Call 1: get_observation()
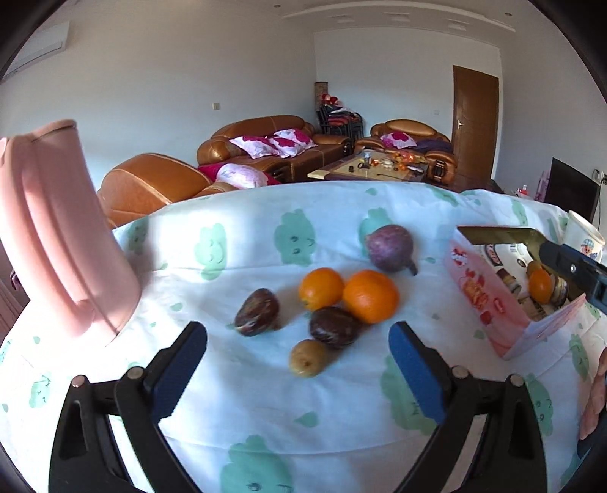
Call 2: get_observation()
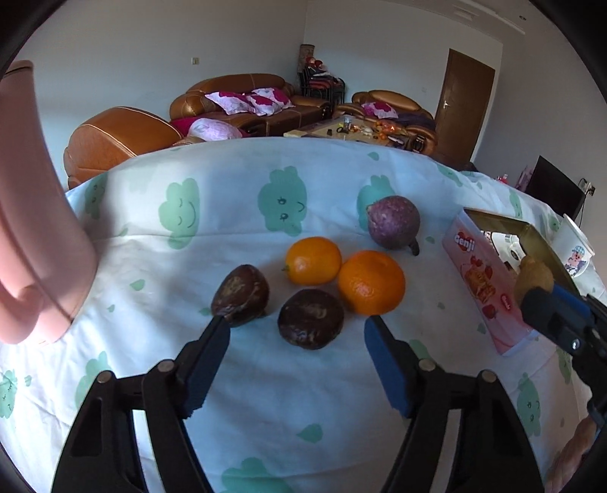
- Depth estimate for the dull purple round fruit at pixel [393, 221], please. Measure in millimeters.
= 177
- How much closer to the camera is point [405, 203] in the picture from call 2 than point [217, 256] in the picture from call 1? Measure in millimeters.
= 74
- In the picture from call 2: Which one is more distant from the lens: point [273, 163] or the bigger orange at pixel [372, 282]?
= point [273, 163]
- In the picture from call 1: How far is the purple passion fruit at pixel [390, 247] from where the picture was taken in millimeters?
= 208
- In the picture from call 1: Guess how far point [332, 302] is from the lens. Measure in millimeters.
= 180
